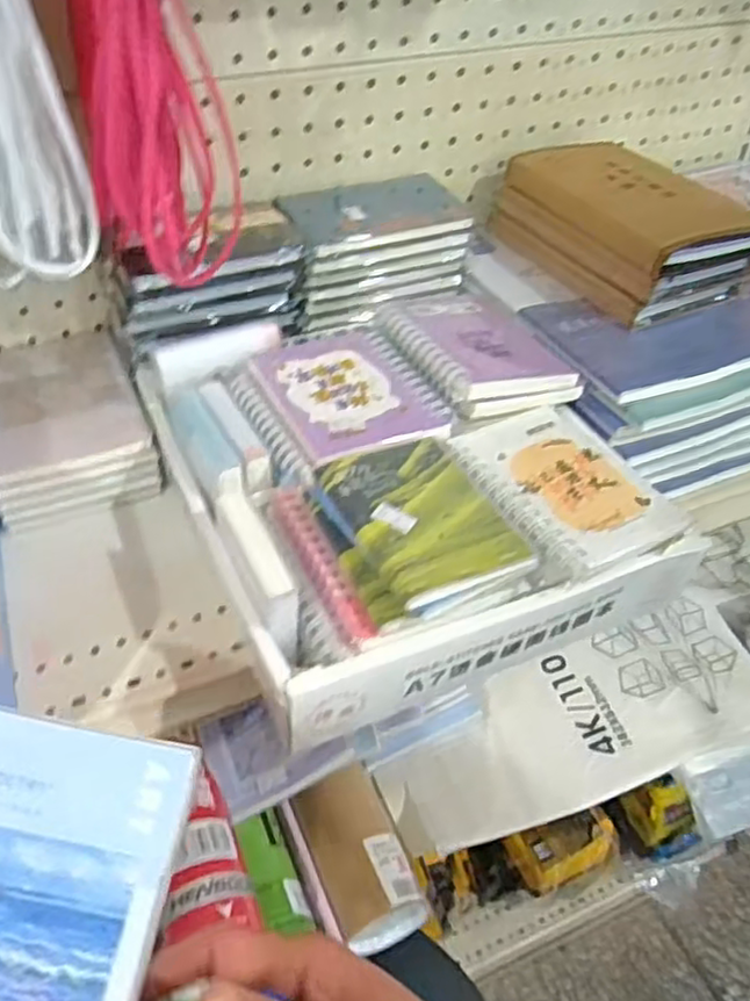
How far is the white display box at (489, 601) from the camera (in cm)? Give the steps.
Opposite edges: (273, 716), (708, 540)
Real size ≈ 28.6 cm
Size in the image = √((708 − 273)² + (716 − 540)²) = 469 px
Focal length ≈ 790 px
Distance from the camera = focal length × real size ÷ size in the image = 790 × 28.6 ÷ 469 = 48.2 cm
